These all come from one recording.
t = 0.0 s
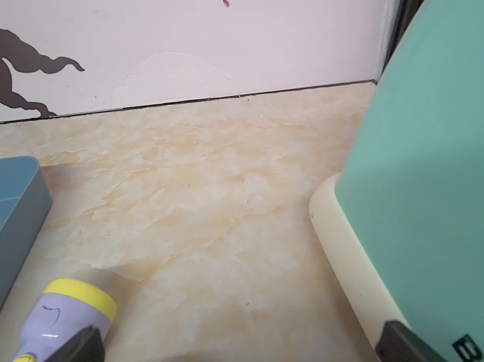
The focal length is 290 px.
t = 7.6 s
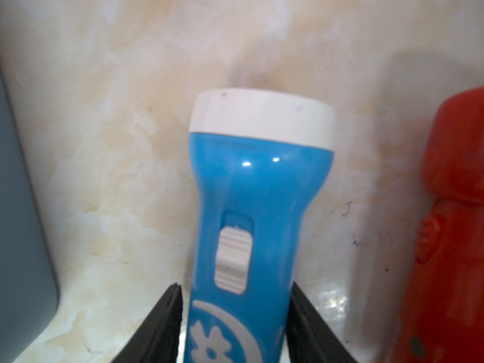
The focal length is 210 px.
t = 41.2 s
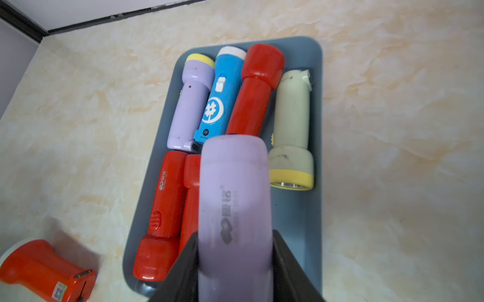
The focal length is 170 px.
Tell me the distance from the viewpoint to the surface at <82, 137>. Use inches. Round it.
12 in
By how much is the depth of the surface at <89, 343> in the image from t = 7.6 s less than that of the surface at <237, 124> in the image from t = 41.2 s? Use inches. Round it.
3 in
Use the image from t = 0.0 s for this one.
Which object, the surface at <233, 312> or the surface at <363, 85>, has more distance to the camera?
the surface at <363, 85>
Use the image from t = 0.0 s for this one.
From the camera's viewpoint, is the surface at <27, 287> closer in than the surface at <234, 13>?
yes
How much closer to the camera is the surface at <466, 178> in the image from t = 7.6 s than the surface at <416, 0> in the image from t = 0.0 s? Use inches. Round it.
14 in
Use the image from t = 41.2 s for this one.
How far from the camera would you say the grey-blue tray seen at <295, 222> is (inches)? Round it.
7 in
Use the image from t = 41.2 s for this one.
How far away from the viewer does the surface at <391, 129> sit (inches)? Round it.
7 in
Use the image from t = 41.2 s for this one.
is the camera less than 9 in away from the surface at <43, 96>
no
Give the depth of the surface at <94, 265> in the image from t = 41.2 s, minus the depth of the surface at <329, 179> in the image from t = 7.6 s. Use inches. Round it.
5 in
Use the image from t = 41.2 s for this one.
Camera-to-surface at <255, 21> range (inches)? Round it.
11 in
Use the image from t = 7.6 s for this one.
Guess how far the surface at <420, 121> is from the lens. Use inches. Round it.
4 in
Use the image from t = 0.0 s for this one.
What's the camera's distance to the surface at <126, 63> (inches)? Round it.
17 in
